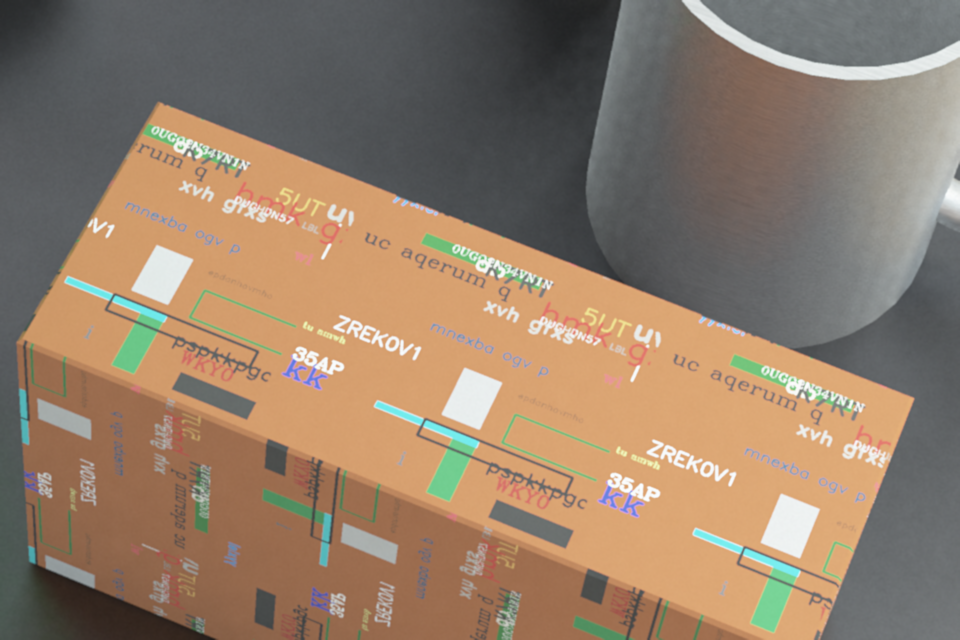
I'm wondering how far pixel column 867, row 198 is from pixel column 579, row 611.
(1) 0.189 metres
(2) 0.124 metres
-> (2) 0.124 metres
Estimate how far from the lens the box at column 416, row 424 is.
(1) 1.233 metres
(2) 0.603 metres
(3) 2.522 metres
(4) 0.295 metres
-> (2) 0.603 metres
Give me the range from the camera to pixel column 56, row 265.
(1) 0.719 metres
(2) 1.403 metres
-> (1) 0.719 metres
What's the camera depth reading for pixel column 371, row 217?
(1) 0.186 metres
(2) 0.278 metres
(3) 0.627 metres
(4) 0.418 metres
-> (3) 0.627 metres
